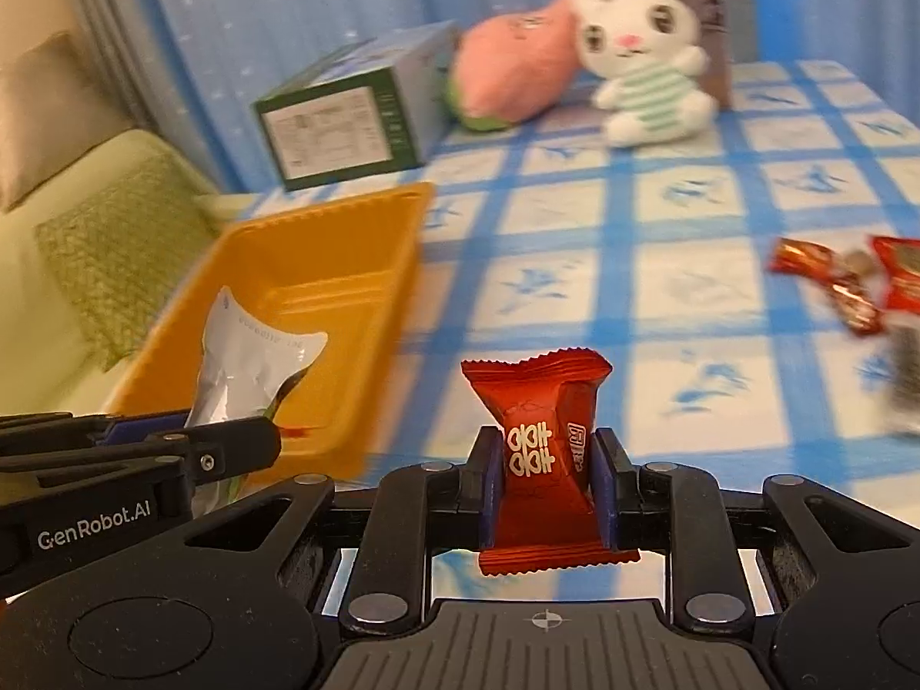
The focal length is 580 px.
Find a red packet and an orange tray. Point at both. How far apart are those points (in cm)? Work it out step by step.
Red packet: at (540, 402), depth ≈ 14.0 cm
Orange tray: at (336, 266), depth ≈ 49.2 cm
Offset in the image plane ≈ 19.4 cm
Depth offset = 49.2 − 14.0 = 35.2 cm
Total distance = √(offset in the image plane² + depth offset²) = √(19.4² + 35.2²) = 40.2 cm
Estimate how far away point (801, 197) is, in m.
0.445
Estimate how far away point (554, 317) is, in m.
0.400
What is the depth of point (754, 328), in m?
0.351
